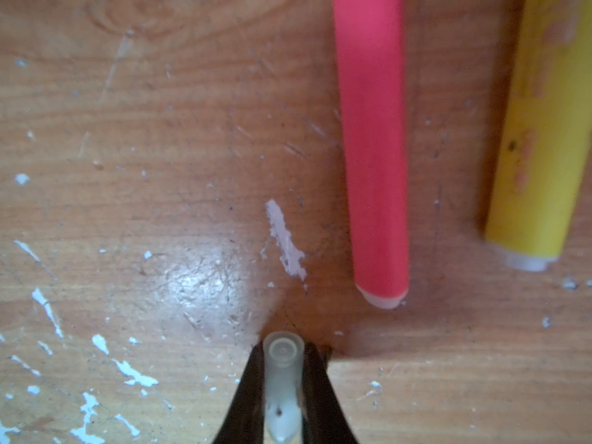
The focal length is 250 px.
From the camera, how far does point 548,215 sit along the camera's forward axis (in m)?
0.063

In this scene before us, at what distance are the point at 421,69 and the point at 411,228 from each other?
0.042 m

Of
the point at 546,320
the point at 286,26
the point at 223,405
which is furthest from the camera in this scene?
the point at 223,405

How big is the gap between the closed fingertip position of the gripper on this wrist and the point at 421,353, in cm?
5.2

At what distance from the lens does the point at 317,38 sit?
6.3 centimetres

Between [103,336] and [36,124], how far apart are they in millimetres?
78

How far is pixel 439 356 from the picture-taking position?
0.096m

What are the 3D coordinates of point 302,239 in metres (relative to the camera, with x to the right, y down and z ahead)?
(0.002, 0.005, 0.082)

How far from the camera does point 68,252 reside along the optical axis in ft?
0.289

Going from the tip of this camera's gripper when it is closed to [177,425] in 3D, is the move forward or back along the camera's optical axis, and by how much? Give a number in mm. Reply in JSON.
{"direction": "forward", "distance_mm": 22}

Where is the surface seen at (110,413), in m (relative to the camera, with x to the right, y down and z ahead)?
(-0.089, 0.086, 0.117)

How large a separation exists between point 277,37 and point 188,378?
124 millimetres

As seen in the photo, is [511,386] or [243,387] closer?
[243,387]

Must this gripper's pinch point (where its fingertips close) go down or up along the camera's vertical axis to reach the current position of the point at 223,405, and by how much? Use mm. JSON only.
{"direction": "down", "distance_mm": 29}

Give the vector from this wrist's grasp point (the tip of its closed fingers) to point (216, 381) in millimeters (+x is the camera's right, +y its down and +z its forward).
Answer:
(-28, 16, 11)

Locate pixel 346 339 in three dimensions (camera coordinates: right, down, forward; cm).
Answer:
(1.8, 4.1, 9.5)

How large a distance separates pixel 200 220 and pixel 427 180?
72mm

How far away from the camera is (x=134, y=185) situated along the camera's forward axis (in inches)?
3.09

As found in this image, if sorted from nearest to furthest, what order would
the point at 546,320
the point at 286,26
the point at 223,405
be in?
the point at 286,26 → the point at 546,320 → the point at 223,405

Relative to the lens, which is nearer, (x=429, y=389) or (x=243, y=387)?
(x=243, y=387)

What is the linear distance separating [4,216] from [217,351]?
3.57 inches

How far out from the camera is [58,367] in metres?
0.108

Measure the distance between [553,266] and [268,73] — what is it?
10.3 centimetres

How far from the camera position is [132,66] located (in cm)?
6.7

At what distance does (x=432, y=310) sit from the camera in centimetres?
8.9

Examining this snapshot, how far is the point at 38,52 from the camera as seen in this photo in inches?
2.60

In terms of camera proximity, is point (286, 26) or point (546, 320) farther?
point (546, 320)
